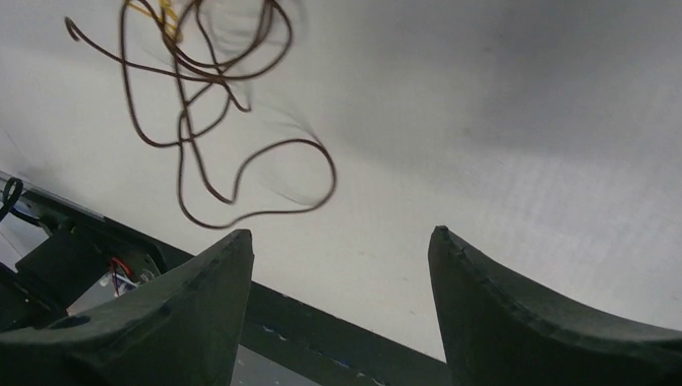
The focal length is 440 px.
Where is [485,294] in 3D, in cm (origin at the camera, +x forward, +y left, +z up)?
(9.0, -3.0, -2.1)

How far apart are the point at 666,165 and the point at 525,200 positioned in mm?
47

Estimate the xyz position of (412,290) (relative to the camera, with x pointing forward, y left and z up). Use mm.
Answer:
(243, -39, -53)

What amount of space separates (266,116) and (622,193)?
0.149 m

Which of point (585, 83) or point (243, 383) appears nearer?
point (585, 83)

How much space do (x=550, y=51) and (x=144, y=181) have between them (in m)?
0.276

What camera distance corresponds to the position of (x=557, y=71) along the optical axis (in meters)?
0.133

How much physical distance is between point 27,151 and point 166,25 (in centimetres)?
28.1

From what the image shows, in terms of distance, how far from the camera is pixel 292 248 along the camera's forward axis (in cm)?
27.3

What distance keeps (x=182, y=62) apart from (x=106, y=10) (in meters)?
0.047

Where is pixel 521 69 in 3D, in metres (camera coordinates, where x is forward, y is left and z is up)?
(0.137, -0.058, 0.040)

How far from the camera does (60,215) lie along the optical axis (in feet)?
1.448

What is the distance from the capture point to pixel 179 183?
11.36 inches

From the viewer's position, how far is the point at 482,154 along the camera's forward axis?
0.165 m

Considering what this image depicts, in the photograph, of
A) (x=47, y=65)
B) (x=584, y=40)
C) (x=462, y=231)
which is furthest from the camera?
(x=47, y=65)

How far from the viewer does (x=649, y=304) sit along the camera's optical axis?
173 millimetres

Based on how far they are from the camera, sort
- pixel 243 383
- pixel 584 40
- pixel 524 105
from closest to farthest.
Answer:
pixel 584 40 < pixel 524 105 < pixel 243 383

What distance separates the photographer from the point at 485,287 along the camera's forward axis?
0.091 meters

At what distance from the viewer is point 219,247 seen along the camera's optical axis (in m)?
0.120

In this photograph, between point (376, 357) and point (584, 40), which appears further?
point (376, 357)

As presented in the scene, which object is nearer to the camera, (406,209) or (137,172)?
(406,209)

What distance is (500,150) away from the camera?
6.30 inches
